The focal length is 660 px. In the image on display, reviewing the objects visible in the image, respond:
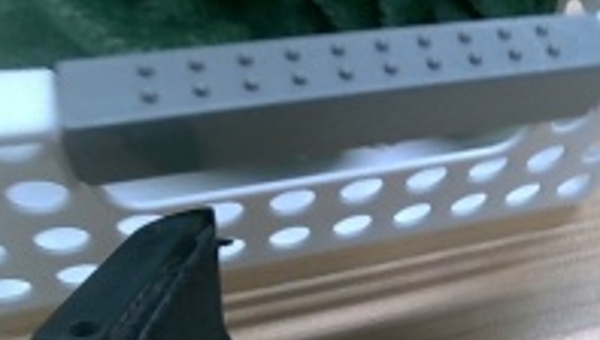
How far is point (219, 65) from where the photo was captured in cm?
9.0

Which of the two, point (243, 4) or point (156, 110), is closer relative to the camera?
point (156, 110)

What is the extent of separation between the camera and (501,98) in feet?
0.318

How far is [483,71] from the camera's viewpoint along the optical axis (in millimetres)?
92

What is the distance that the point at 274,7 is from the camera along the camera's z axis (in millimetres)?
168

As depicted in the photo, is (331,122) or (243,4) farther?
(243,4)

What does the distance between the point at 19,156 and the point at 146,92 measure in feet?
0.078

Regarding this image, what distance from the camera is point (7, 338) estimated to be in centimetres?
14.6

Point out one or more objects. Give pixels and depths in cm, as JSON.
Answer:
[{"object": "grey handle", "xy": [337, 89], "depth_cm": 8.9}]

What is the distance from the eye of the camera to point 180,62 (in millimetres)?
89

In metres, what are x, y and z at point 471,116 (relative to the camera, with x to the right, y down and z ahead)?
(0.026, -0.008, 0.099)

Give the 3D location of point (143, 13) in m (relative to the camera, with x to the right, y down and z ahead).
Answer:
(-0.033, -0.033, 0.147)

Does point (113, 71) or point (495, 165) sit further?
point (495, 165)

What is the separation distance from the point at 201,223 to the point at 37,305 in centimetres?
6.9

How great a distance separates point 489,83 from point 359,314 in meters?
0.074

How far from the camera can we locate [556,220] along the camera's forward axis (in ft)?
0.549

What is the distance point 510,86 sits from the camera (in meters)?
0.095
